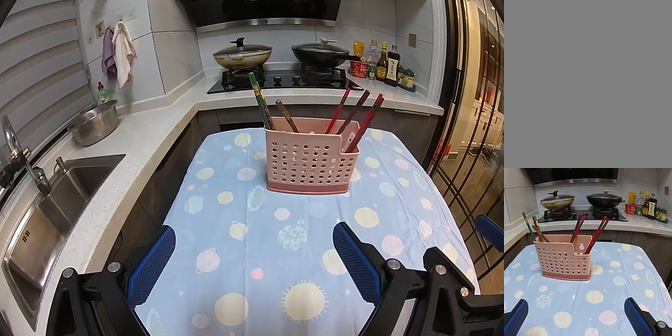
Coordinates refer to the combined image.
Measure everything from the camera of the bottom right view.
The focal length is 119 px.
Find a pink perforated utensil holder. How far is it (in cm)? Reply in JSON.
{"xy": [563, 261], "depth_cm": 38.0}
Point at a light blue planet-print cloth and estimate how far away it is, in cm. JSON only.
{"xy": [576, 310], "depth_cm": 31.9}
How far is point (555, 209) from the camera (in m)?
1.03
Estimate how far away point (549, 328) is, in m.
0.28
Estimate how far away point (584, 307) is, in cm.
32.5
